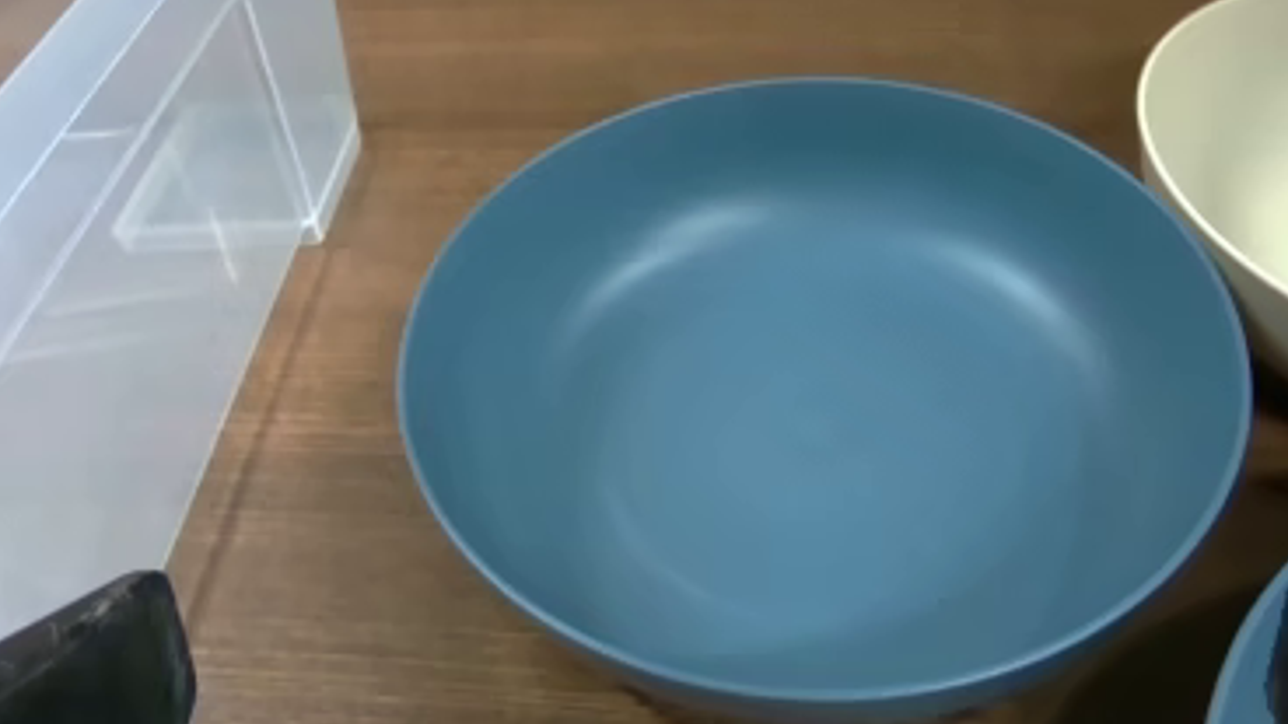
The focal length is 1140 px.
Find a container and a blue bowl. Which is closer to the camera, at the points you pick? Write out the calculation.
Container: pixel (5, 113), depth ≈ 20.1 cm
Blue bowl: pixel (827, 389), depth ≈ 31.3 cm
Depths: 20.1 < 31.3
Closer: container
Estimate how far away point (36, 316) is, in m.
0.22
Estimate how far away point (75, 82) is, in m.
0.21
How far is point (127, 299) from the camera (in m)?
0.25
